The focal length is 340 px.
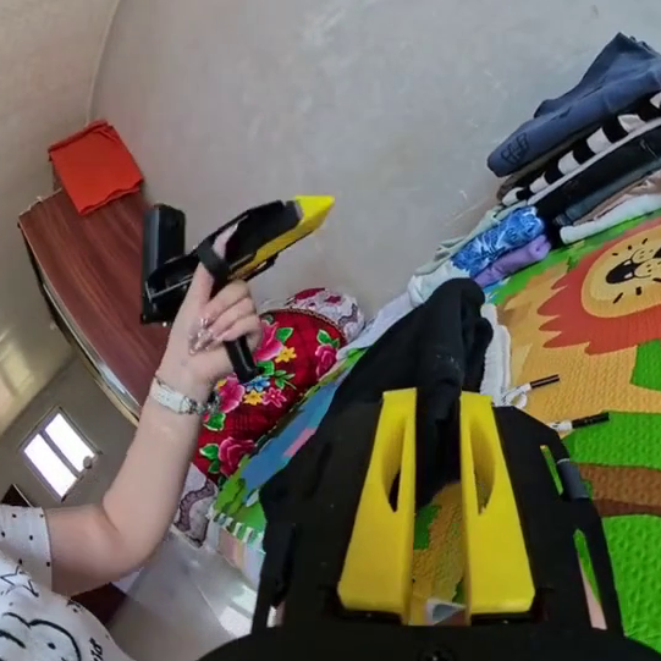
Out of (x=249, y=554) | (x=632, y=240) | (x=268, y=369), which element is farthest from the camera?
(x=268, y=369)

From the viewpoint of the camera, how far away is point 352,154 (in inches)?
57.42

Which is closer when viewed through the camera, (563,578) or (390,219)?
(563,578)

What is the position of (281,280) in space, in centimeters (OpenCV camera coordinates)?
(-30.6, -30.7, 216.7)

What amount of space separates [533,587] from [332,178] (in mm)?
1718

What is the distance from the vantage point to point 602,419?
213 mm

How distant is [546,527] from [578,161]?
84.0 centimetres

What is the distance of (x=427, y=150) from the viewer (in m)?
1.255

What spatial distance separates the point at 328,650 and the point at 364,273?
1.764 m

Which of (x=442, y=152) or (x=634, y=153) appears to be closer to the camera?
(x=634, y=153)

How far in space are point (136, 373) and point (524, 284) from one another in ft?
7.355

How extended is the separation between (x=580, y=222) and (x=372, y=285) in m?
1.163

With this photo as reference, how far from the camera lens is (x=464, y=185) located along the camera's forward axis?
1.237 m

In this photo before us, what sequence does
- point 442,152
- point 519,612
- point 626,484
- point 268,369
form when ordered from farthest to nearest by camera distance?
1. point 268,369
2. point 442,152
3. point 626,484
4. point 519,612

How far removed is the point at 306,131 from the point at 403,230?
0.664 meters

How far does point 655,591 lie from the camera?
0.281 ft

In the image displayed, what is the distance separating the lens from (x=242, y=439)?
124.4 centimetres

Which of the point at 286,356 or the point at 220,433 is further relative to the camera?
the point at 286,356

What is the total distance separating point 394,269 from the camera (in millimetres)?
1645

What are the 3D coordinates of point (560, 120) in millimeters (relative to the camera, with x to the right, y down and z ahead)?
(460, -504, 588)

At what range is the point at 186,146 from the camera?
6.685ft

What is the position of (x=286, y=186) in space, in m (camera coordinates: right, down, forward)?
(-0.255, -0.739, 1.763)

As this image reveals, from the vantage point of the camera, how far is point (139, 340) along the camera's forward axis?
217.7cm
